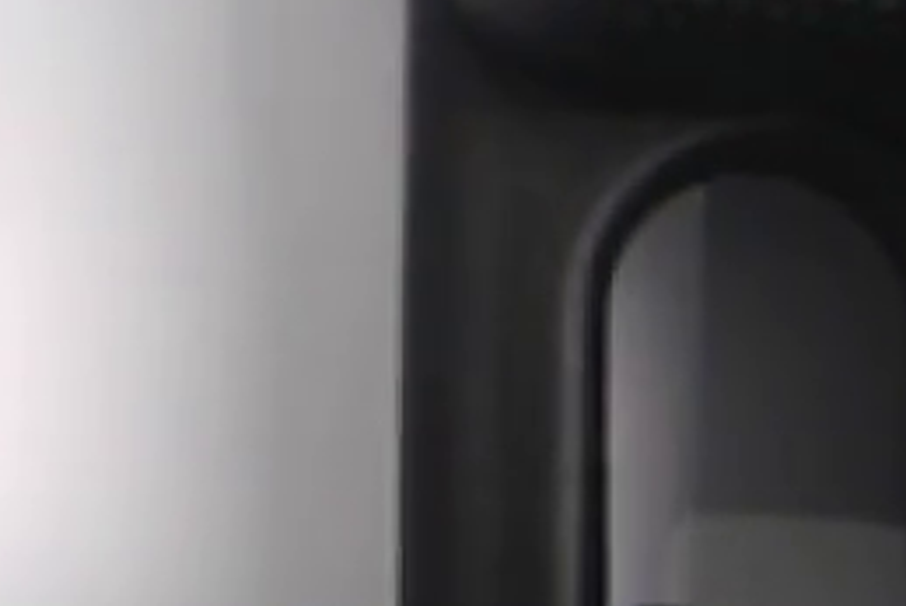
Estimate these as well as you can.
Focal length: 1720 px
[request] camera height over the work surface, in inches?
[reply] Around 5.9 in.
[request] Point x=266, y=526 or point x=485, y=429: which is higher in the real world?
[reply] Point x=485, y=429.
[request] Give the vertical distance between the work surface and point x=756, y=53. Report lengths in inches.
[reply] Around 1.9 in.
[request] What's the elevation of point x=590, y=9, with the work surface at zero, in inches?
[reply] Around 2.0 in.
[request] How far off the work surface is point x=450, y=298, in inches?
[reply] Around 1.5 in.
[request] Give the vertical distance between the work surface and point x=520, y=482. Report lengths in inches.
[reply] Around 1.6 in.
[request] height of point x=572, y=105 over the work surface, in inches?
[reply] Around 1.5 in.
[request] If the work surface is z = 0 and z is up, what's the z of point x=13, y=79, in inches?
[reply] Around 0.0 in.
